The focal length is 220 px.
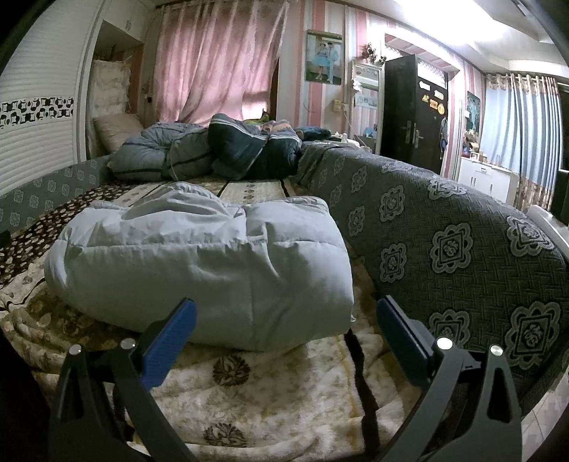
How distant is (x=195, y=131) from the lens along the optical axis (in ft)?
4.19

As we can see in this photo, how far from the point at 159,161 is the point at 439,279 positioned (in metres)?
1.50

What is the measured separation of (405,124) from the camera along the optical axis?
1954 mm

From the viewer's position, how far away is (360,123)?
2.17 m

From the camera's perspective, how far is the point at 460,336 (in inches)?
7.18

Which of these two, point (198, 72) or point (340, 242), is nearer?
point (340, 242)

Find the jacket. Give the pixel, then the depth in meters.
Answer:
[206,267], 0.237 meters

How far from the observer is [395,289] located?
331mm

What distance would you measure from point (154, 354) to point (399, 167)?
52.6 centimetres

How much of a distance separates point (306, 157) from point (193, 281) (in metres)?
1.03

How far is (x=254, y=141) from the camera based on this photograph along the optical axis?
1189 millimetres

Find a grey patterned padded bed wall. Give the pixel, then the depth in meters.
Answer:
(445,249), 0.250 meters

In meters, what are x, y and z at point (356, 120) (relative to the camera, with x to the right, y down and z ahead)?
(0.805, -1.289, 2.149)

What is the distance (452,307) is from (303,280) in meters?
0.20

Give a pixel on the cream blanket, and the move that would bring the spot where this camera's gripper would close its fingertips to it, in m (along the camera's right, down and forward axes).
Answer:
[285, 391], offset (-0.001, 0.147, 0.078)

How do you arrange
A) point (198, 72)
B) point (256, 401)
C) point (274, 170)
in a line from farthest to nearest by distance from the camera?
point (198, 72) > point (274, 170) > point (256, 401)

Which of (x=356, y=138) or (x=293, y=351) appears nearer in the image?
(x=293, y=351)

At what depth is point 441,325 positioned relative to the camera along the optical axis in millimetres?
218

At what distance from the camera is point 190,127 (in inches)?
59.10

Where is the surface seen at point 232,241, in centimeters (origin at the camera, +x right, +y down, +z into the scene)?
(-6.2, 0.8, 25.4)
